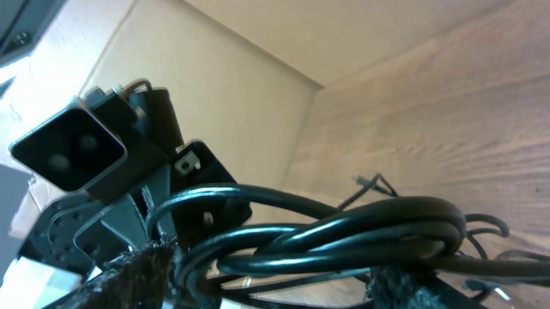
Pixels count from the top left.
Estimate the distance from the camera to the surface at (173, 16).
~0.879 m
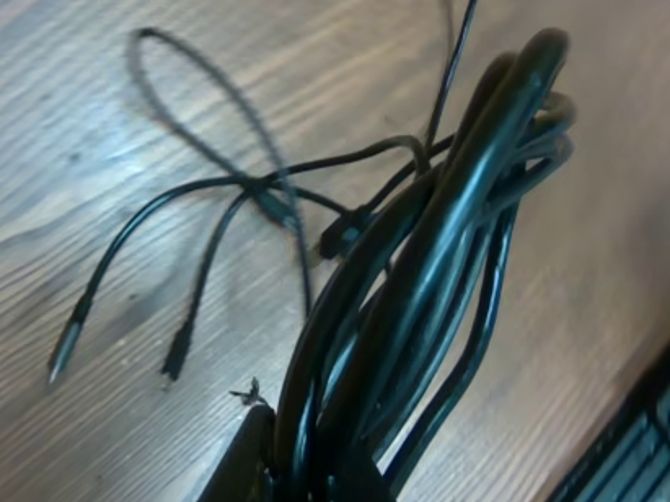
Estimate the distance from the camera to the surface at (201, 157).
~0.300 m
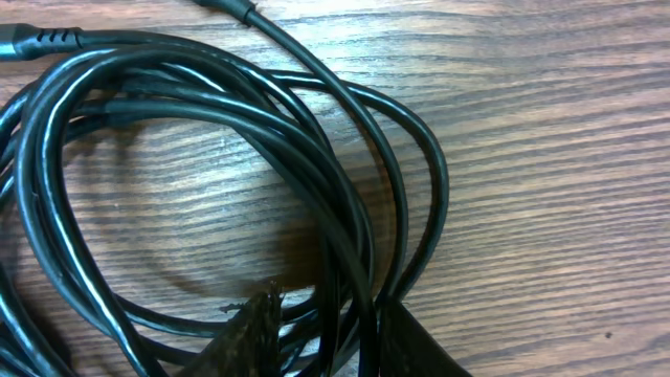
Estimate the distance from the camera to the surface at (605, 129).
~0.114 m
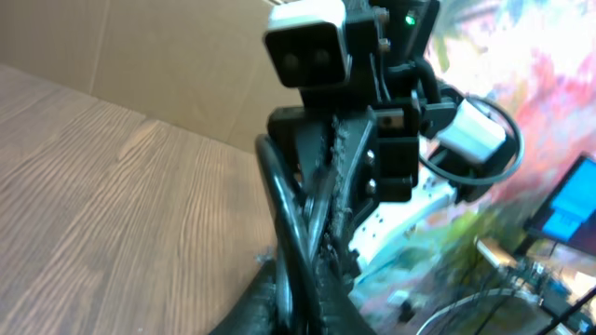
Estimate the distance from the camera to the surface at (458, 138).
~0.383 m
